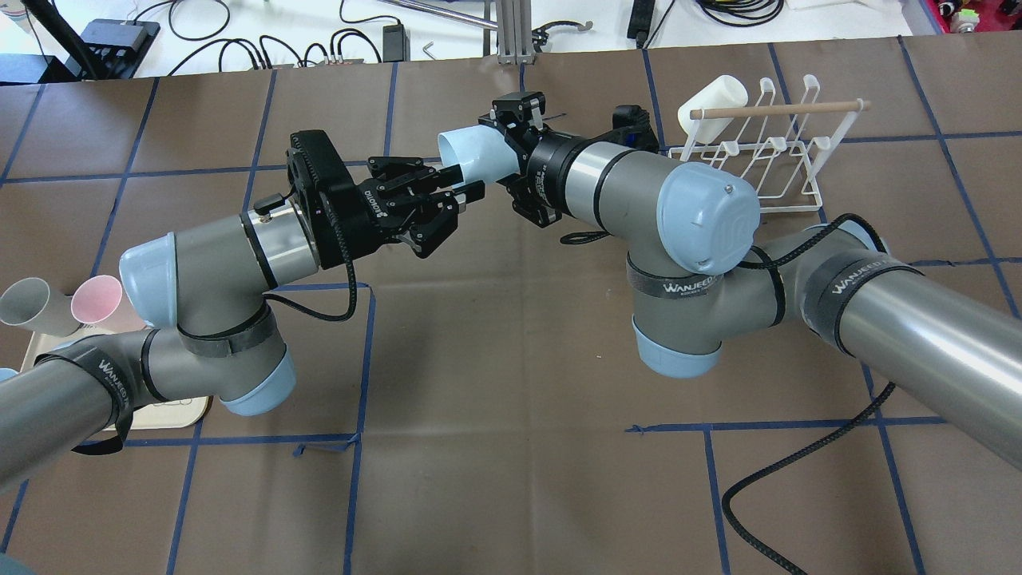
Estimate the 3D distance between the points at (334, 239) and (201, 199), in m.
0.618
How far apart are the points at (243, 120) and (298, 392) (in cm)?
55.2
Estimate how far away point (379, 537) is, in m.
0.740
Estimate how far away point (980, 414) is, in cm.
32.0
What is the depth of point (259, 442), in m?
0.801
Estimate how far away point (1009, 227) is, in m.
0.877
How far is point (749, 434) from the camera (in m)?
0.770
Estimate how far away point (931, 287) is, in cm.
37.9
